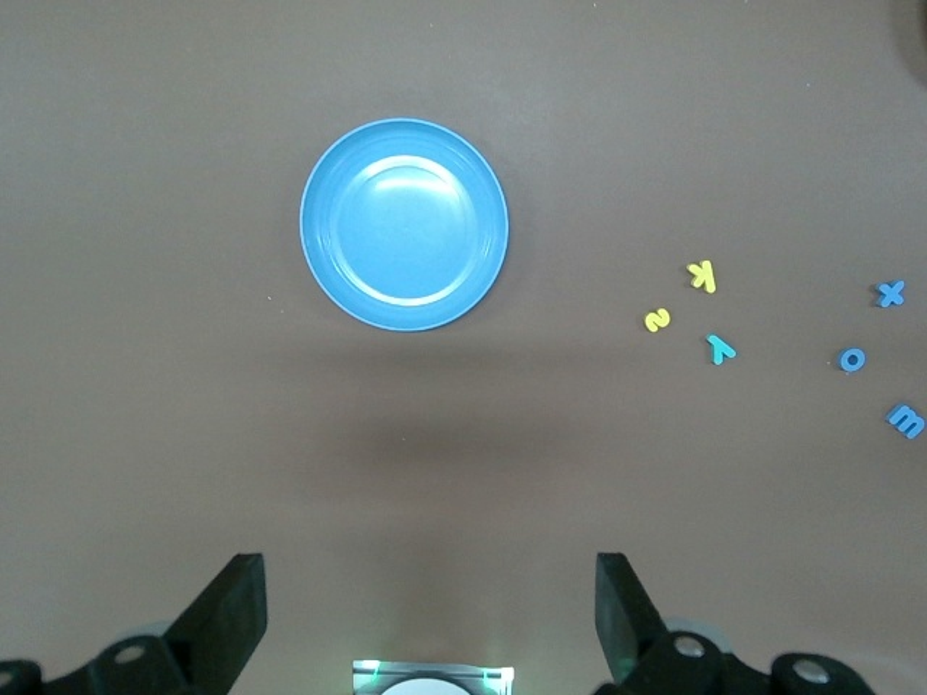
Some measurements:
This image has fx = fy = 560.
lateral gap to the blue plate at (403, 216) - 5.4 cm to the left
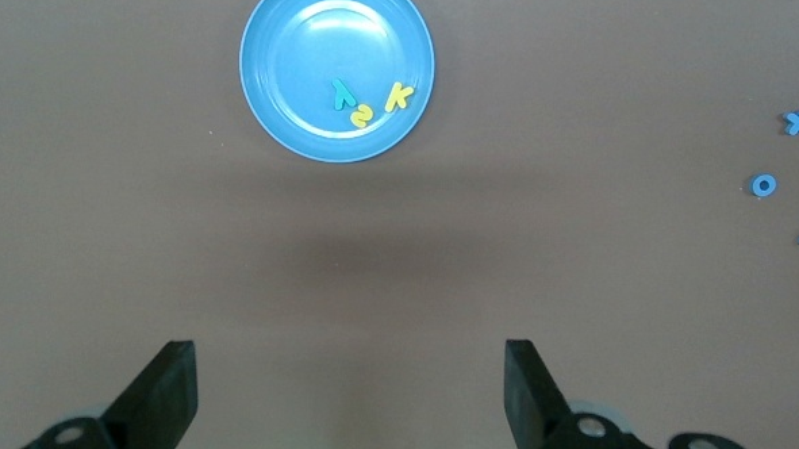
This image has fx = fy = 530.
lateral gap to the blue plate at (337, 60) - 4.1 cm to the left
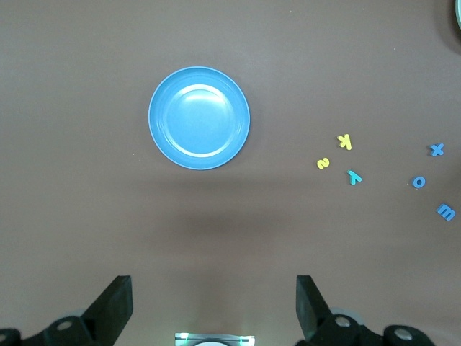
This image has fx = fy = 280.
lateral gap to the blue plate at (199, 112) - 5.8 cm to the left
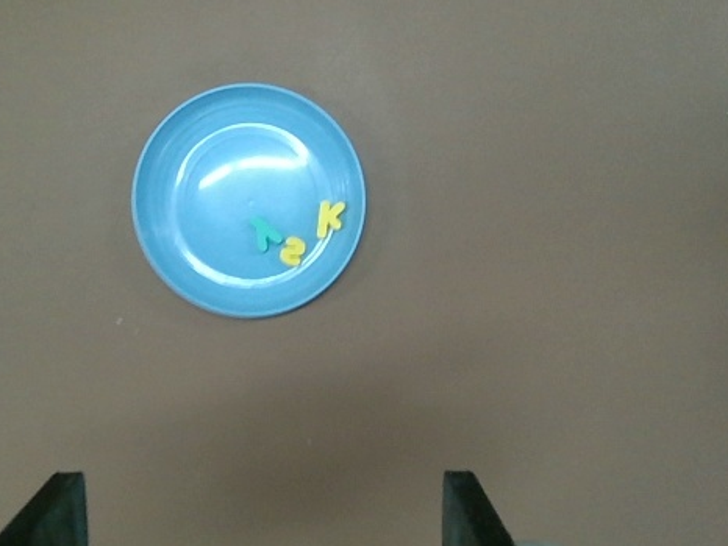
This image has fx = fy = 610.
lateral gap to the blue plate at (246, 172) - 4.2 cm to the left
